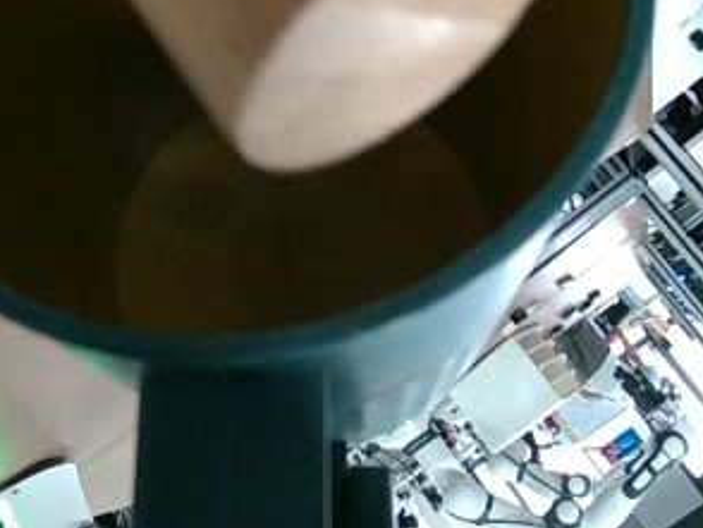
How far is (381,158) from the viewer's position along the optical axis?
168 mm

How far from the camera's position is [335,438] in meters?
0.135

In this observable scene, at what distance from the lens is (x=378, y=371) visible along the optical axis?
0.099 metres

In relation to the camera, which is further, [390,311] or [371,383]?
[371,383]

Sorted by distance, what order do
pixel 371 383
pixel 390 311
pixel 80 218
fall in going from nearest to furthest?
1. pixel 390 311
2. pixel 371 383
3. pixel 80 218

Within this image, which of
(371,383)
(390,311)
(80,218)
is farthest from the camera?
(80,218)

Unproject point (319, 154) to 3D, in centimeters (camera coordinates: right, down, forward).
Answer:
(-0.3, -1.0, 8.1)

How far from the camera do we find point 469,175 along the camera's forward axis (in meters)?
0.163

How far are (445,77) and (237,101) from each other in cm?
2.0

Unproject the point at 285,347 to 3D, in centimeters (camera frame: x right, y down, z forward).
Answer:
(-0.6, 0.7, 8.2)

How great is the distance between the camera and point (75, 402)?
3.482 ft

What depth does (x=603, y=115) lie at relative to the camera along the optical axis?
0.090 m

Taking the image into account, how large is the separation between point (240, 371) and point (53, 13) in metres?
0.065

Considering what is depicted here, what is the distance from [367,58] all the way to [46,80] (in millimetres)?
73

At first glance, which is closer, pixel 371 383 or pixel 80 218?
pixel 371 383

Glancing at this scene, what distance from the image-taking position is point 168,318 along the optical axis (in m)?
0.159

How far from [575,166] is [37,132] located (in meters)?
0.079

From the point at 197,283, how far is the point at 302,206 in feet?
0.075

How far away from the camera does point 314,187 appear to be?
16.7 cm

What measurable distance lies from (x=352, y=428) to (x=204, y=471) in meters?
0.044

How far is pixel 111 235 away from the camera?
15.6 cm

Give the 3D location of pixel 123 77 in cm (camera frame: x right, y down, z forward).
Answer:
(-3.6, -3.0, 14.5)
